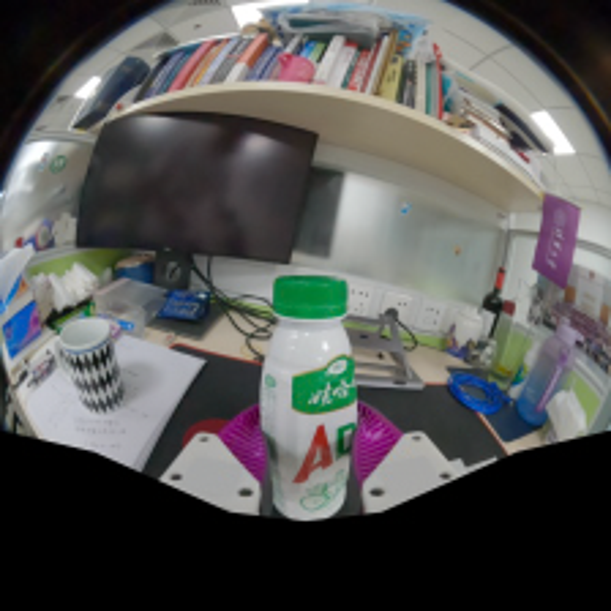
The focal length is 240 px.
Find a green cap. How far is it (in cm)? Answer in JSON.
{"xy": [309, 295], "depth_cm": 9.7}
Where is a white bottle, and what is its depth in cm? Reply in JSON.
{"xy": [315, 399], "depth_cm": 9.6}
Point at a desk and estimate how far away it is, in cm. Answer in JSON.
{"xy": [410, 415], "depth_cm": 32.5}
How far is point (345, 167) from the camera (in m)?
0.527
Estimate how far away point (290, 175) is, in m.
0.468
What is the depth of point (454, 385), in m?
0.399
